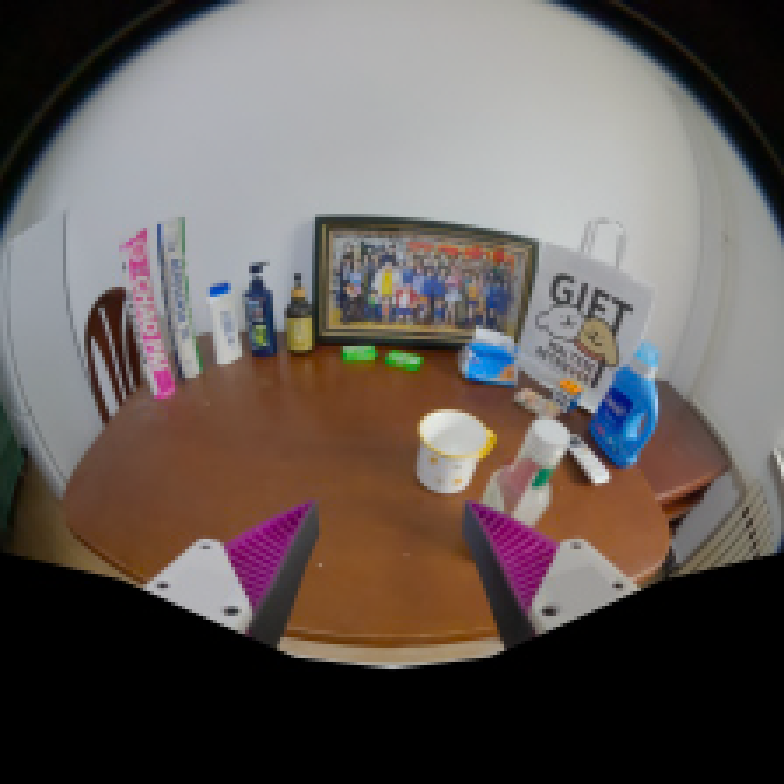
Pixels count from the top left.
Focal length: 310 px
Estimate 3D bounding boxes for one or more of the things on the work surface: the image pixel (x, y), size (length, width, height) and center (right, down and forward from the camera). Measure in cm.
clear bottle with white cap: [523, 491]; [6.3, 4.4, 20.3]; [12.7, 12.5, 29.3] cm
white mug: [453, 442]; [10.2, 9.5, 8.9]; [8.6, 9.2, 43.8] cm

